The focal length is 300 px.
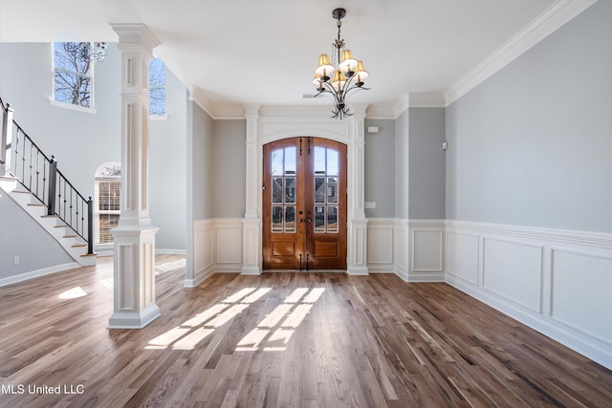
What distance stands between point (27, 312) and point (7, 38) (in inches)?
122

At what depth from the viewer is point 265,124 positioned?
554 centimetres

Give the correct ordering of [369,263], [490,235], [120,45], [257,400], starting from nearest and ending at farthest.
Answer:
1. [257,400]
2. [120,45]
3. [490,235]
4. [369,263]

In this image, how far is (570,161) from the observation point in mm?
2654

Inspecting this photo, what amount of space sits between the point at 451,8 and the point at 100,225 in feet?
27.6

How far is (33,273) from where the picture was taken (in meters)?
5.08

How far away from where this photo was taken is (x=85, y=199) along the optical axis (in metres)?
7.11

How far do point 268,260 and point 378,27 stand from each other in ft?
13.6

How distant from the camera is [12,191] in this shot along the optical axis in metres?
4.96

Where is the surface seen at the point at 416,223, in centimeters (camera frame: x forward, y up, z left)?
(490, -32, -182)

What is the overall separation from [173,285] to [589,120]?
529 centimetres

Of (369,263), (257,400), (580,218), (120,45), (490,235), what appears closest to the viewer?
(257,400)

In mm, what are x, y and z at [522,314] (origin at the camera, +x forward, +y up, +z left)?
(3162, -1179, -2302)

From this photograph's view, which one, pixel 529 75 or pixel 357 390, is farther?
pixel 529 75

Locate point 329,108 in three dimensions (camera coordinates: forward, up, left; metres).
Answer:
(5.48, 1.76, -0.43)

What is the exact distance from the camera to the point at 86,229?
23.1ft

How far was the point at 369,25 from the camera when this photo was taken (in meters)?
3.00

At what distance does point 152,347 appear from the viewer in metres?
2.59

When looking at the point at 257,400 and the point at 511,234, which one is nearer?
the point at 257,400

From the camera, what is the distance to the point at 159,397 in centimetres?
191

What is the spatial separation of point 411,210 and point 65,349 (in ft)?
15.2

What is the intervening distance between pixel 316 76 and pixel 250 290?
3047mm

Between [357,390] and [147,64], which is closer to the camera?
[357,390]
